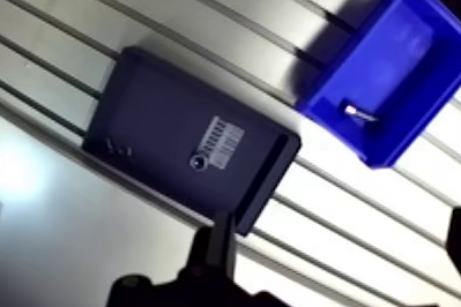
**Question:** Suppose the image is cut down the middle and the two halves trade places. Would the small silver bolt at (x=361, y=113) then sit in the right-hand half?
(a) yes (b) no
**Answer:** b

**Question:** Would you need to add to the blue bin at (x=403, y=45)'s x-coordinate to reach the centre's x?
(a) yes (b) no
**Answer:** b

